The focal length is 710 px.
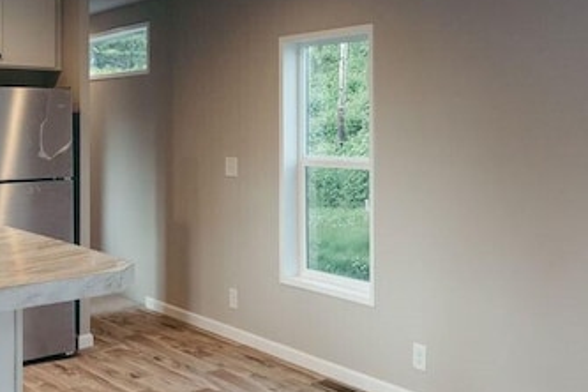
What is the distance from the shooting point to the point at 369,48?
12.3 ft

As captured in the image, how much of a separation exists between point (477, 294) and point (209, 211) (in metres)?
2.18

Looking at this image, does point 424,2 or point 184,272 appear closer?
point 424,2

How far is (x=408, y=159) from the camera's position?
11.8ft

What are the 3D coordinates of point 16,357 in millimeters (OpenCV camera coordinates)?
(-676, 390, 1756)

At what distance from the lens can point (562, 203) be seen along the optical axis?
118 inches

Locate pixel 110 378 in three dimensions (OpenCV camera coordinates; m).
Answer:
(-1.04, 1.02, 4.09)

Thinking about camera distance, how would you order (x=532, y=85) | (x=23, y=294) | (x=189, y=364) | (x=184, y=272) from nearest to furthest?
(x=23, y=294) → (x=532, y=85) → (x=189, y=364) → (x=184, y=272)

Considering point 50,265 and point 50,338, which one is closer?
point 50,265

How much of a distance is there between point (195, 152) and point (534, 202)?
2.61m

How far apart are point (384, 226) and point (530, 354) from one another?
973mm

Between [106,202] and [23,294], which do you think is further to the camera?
[106,202]

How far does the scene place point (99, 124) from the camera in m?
6.05

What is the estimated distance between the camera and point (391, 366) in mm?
3779

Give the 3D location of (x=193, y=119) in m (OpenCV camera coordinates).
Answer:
(-0.72, -0.55, 4.98)

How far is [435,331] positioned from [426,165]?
81cm

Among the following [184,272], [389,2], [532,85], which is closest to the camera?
[532,85]

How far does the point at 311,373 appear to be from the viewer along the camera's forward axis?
13.7 ft

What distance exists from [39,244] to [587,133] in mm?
2135

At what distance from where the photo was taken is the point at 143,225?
5609 millimetres

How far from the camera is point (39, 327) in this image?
4296 millimetres

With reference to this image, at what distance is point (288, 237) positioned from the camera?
4384 millimetres

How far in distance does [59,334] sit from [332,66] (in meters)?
2.32
